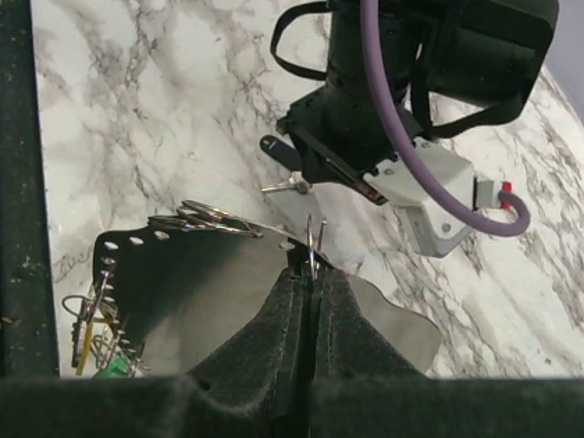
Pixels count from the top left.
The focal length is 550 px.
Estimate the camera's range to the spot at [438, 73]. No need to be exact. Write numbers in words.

three hundred one millimetres

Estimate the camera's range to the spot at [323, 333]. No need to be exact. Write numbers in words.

ninety-six millimetres

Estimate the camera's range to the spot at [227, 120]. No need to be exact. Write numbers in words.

five hundred seven millimetres

